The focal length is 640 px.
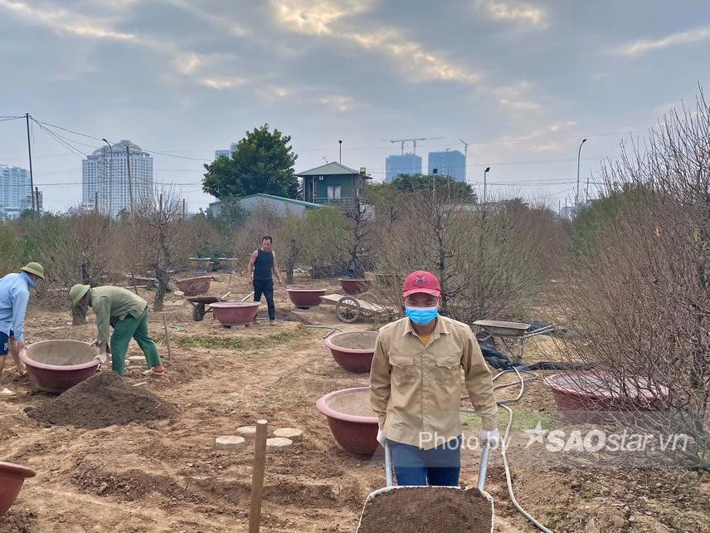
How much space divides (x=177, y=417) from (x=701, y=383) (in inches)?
176

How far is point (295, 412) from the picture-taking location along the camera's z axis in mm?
6586

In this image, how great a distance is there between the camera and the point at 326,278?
21499mm

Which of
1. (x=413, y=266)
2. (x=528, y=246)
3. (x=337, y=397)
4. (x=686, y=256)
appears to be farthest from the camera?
(x=528, y=246)

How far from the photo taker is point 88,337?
10.7 metres

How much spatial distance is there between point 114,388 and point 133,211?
37.3 ft

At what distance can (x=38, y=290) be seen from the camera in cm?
1444

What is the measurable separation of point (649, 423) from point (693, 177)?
73.2 inches

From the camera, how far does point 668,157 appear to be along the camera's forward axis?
221 inches

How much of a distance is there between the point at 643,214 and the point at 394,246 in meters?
5.50

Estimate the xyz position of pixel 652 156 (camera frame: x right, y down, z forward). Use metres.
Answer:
(2.71, -1.01, 6.08)

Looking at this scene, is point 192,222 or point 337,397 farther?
point 192,222

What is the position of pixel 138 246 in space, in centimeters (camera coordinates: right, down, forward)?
(-581, -52, 1686)

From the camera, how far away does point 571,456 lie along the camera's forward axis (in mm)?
5144

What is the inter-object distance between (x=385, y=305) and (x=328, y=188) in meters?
33.3

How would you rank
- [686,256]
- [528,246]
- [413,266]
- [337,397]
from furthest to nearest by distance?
[528,246], [413,266], [337,397], [686,256]

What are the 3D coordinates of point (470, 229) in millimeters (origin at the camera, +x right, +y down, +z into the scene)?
(1874, -608, 10671)

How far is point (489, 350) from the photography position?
8569mm

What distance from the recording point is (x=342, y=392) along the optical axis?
5.70 m

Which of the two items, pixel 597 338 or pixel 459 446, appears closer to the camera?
pixel 459 446

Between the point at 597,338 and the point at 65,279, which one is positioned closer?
the point at 597,338

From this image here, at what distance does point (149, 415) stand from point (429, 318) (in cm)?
399

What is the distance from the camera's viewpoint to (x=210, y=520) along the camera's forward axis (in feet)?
13.4
